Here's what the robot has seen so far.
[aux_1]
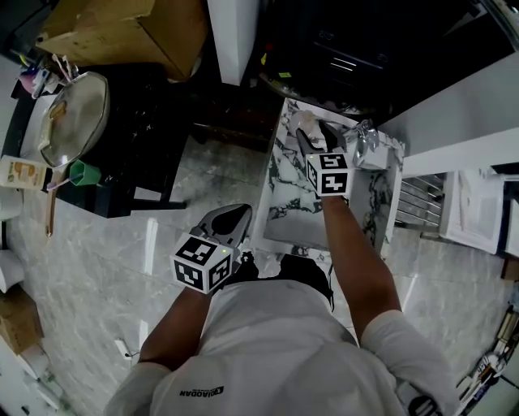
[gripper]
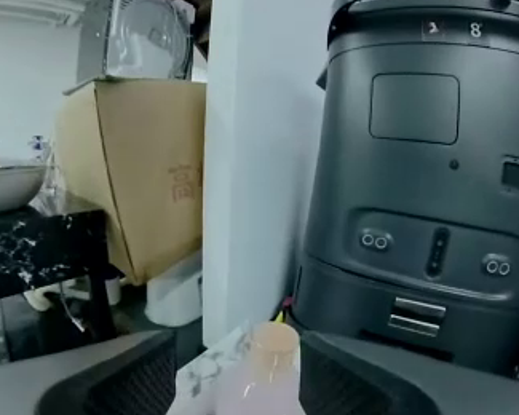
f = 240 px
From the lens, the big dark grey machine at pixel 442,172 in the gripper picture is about 14.6 in away.
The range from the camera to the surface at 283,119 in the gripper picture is 26.5 in.
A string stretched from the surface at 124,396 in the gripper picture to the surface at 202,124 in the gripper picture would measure 23.7 in.
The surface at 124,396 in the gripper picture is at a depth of 2.2 in.
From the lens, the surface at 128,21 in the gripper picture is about 38.7 in away.
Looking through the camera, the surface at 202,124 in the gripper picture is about 23.0 in away.
